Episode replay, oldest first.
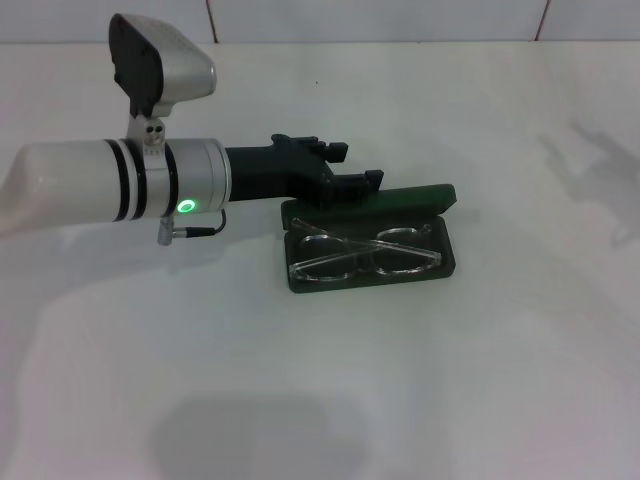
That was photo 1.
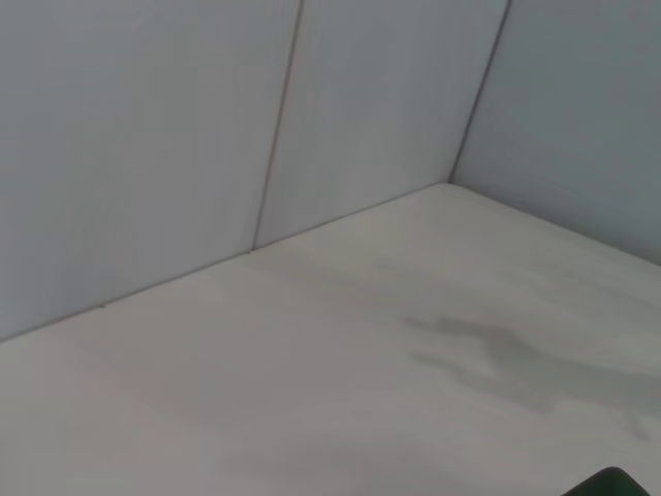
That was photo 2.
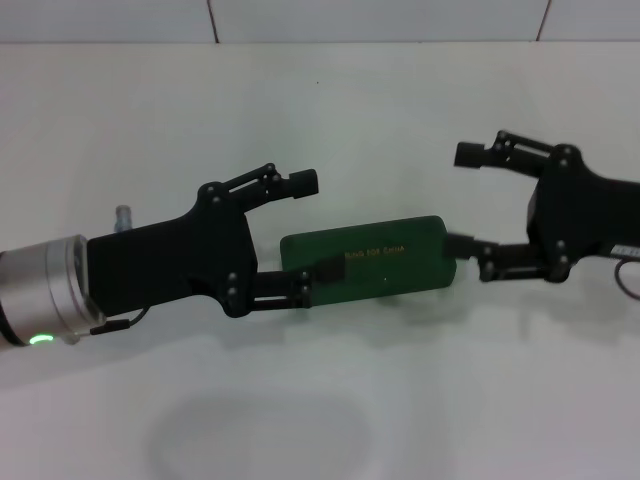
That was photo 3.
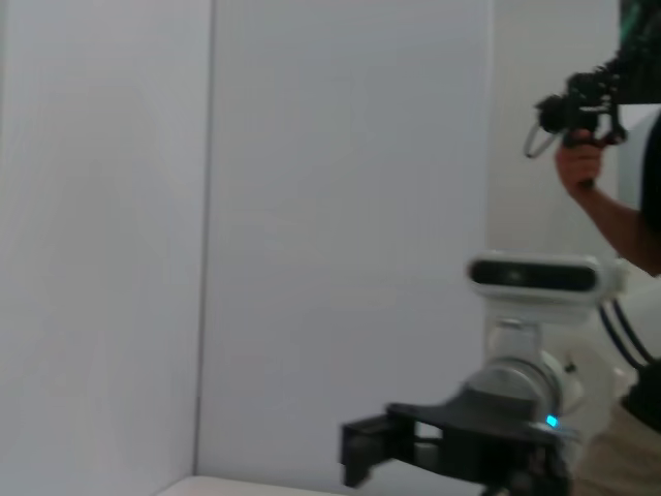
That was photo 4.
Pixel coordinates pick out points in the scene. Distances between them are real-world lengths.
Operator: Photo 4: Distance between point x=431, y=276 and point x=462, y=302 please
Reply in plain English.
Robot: roughly 5.0 cm
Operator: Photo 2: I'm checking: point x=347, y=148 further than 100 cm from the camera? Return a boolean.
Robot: false
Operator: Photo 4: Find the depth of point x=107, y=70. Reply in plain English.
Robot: I'd estimate 64.2 cm.
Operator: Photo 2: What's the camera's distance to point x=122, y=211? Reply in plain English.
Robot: 36.0 cm from the camera.
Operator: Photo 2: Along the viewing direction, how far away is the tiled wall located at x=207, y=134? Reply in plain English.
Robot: That's 38.8 cm.
